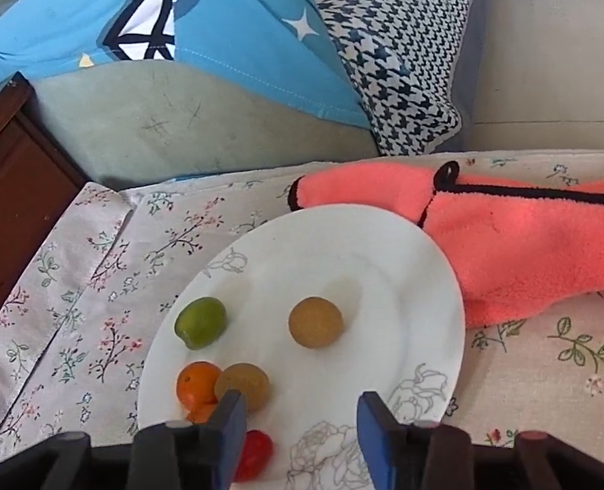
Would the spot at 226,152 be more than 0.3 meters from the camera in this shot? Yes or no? yes
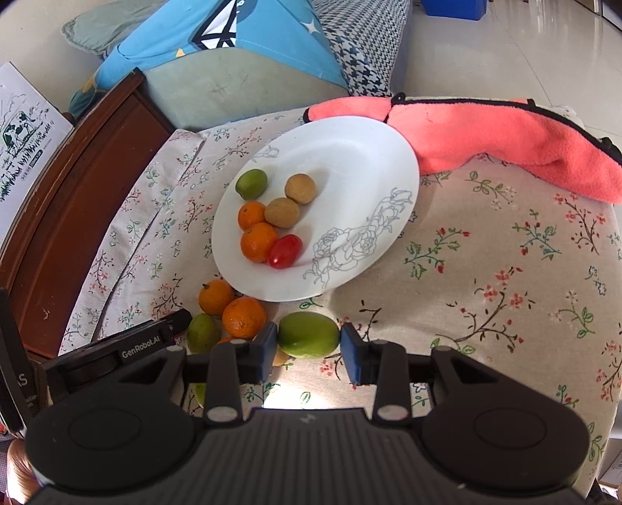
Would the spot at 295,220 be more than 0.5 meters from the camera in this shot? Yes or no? no
